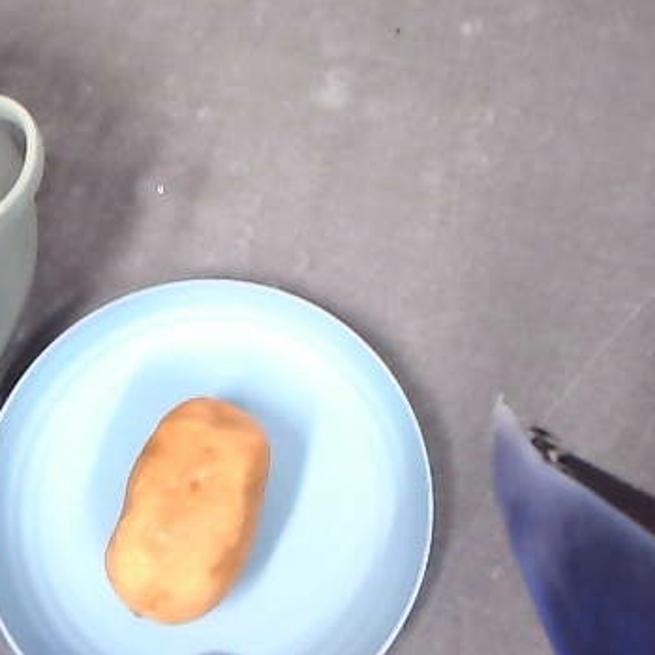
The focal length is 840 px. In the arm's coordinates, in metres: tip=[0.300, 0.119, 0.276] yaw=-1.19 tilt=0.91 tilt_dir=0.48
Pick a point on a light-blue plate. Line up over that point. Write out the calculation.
Light-blue plate: pixel (316, 609)
Where the gripper would land: (268, 651)
Offset right in the image ≈ 0.020 m
Offset up in the image ≈ 0.016 m
Image right, in the arm's axes = (cos(yaw), sin(yaw)) = (cos(-1.19), sin(-1.19)) = (0.372, -0.928)
Image up, in the arm's axes = (-sin(yaw), cos(yaw)) = (0.928, 0.372)
Move = offset right × image right + offset up × image up = 0.020 × (0.372, -0.928) + 0.016 × (0.928, 0.372) = (0.022, -0.013) m
New position = tip + move = (0.300, 0.119) + (0.022, -0.013) = (0.322, 0.106) m
Distance to move = √(0.022² + (-0.013)²) = 0.026 m
Lined up to begin with (within 0.02 m)? 0.026 ≥ 0.02, so no
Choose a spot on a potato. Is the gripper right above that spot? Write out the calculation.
Potato: pixel (182, 535)
Where the gripper would land: (268, 651)
Offset right in the image ≈ -0.030 m
Offset up in the image ≈ 0.035 m
Image right, in the arm's axes = (cos(yaw), sin(yaw)) = (cos(-1.19), sin(-1.19)) = (0.372, -0.928)
Image up, in the arm's axes = (-sin(yaw), cos(yaw)) = (0.928, 0.372)
Move = offset right × image right + offset up × image up = -0.030 × (0.372, -0.928) + 0.035 × (0.928, 0.372) = (0.021, 0.041) m
New position = tip + move = (0.300, 0.119) + (0.021, 0.041) = (0.321, 0.160) m
Distance to move = √(0.021² + 0.041²) = 0.046 m
Lined up (within 0.02 m)? 0.046 ≥ 0.02, so no
